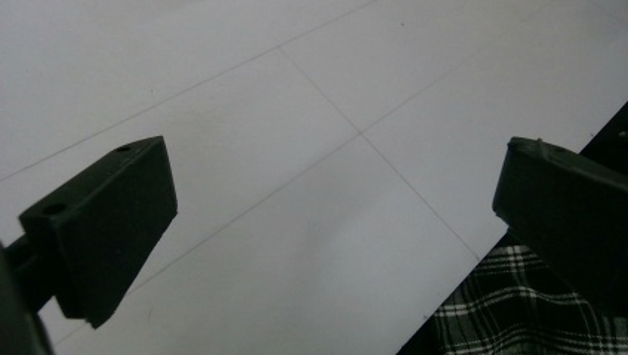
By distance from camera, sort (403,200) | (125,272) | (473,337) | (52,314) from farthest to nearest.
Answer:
1. (473,337)
2. (403,200)
3. (52,314)
4. (125,272)

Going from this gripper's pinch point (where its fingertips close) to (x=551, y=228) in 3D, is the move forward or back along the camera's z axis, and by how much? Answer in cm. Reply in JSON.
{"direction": "back", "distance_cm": 3.5}

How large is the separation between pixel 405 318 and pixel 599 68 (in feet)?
0.941

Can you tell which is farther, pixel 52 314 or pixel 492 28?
pixel 492 28

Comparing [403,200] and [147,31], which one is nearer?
[403,200]

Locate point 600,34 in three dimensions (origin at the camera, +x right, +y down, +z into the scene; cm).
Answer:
(26.9, -13.5, 30.1)

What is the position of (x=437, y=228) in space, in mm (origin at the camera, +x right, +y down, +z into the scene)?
(75, 31, 196)

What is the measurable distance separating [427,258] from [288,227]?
3.27 inches

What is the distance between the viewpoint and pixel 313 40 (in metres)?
0.248

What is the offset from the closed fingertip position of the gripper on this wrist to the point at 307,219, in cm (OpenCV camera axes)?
(-0.9, 2.9, 7.9)

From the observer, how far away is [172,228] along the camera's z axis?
0.174 metres

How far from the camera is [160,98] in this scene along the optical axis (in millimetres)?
207

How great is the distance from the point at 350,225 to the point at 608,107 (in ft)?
0.814

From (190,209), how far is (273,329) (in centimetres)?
7.8

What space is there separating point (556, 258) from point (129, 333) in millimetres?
171

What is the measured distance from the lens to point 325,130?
0.214 meters

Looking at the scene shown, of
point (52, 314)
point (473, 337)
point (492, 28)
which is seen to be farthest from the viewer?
point (492, 28)

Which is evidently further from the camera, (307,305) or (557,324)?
(557,324)

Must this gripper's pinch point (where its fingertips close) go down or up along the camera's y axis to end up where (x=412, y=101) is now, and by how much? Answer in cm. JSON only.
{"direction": "up", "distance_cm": 5.2}

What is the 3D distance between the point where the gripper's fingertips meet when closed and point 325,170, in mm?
94

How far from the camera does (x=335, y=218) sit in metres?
0.190

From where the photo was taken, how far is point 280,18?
0.253 metres

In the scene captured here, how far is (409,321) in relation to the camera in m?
0.171

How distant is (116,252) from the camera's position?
2.57 inches

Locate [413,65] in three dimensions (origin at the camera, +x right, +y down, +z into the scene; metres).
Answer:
(0.078, -0.088, 0.251)

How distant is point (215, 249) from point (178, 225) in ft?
0.080

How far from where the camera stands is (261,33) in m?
0.244
